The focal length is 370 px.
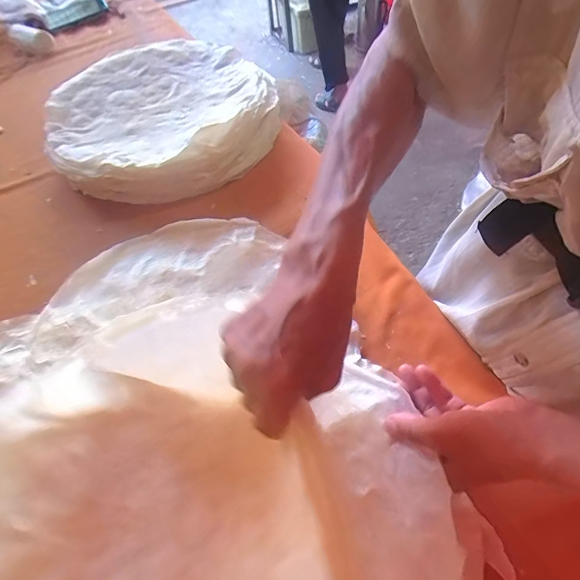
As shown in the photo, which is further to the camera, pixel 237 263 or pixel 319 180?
pixel 237 263

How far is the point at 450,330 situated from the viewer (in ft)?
1.391

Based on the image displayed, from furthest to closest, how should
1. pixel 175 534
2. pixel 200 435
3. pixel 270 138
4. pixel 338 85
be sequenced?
pixel 338 85 → pixel 270 138 → pixel 200 435 → pixel 175 534

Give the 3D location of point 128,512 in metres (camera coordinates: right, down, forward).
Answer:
(-0.141, 0.193, 0.324)

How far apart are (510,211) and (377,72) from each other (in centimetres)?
15.2

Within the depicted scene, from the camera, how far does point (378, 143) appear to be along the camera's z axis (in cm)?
28.9

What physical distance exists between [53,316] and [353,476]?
38.8cm

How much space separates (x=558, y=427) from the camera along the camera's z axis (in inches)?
10.13

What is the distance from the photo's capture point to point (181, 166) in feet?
1.782

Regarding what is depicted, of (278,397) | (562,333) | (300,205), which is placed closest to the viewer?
(278,397)

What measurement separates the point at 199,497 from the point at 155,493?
0.043 metres

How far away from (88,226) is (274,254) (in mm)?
299

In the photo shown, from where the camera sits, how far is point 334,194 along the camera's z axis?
27.9cm

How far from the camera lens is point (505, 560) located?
308 millimetres

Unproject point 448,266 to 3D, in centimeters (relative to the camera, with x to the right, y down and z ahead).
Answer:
(18.1, -2.6, 42.7)

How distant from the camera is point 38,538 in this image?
0.970 feet

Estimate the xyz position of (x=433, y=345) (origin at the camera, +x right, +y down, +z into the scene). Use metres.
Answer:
(0.161, 0.062, 0.419)

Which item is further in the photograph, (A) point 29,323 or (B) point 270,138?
(B) point 270,138

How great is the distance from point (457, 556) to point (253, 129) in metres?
0.570

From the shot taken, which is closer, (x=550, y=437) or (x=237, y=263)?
(x=550, y=437)

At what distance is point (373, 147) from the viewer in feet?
0.936

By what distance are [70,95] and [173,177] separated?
30.7 centimetres

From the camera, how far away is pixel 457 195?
171.0cm
